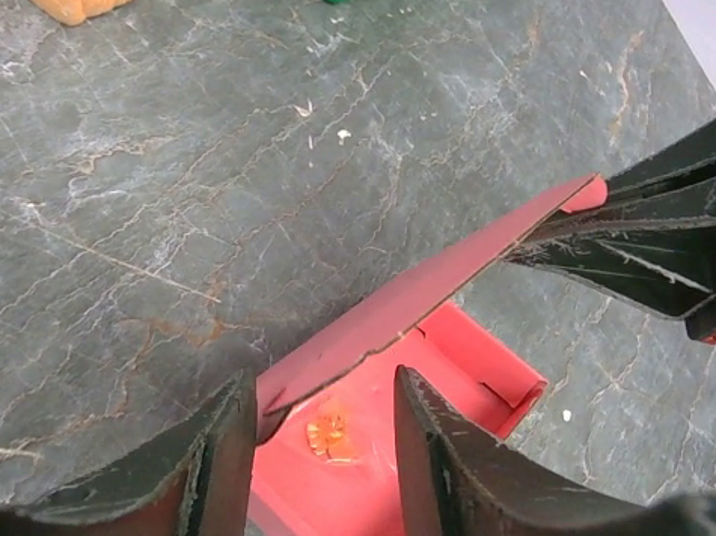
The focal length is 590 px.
### Give the depth of the surface at (395, 271) relative to the camera. No need to be exact.
around 0.31 metres

### how far away is the surface at (53, 9) from the camera in this shot
No need to be exact.
around 0.24 metres

### How far away from the viewer does the surface at (95, 505) sit? No need to be exact.
around 0.07 metres

### What's the length of the vector from the surface at (380, 109) to the surface at (181, 470)? No need to be exact.
around 0.29 metres

